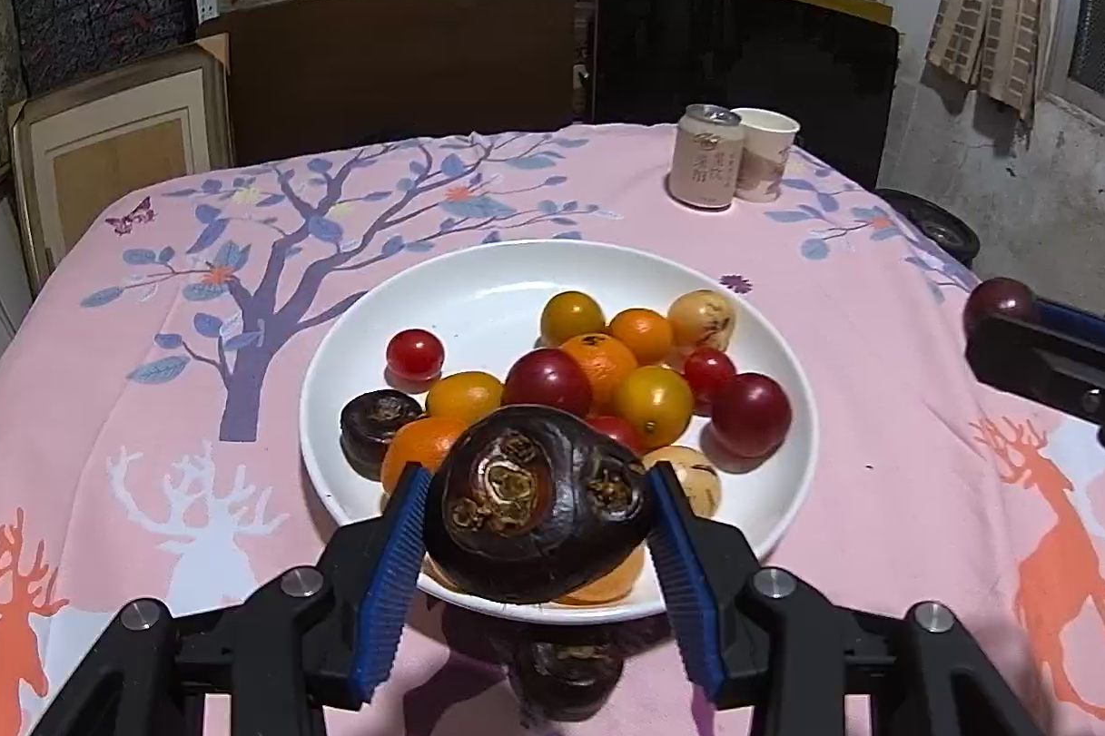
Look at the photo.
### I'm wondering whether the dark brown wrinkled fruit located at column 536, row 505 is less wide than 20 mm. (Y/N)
N

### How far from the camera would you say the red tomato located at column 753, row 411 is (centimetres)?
The range from the camera to the red tomato located at column 753, row 411 is 24.5 cm.

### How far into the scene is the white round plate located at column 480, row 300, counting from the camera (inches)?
The range from the camera to the white round plate located at column 480, row 300 is 13.8 in.

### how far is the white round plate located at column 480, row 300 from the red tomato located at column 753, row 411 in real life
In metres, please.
The real-world distance between the red tomato located at column 753, row 411 and the white round plate located at column 480, row 300 is approximately 0.181 m.

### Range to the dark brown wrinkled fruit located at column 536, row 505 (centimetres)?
Looking through the camera, the dark brown wrinkled fruit located at column 536, row 505 is about 10.5 cm away.

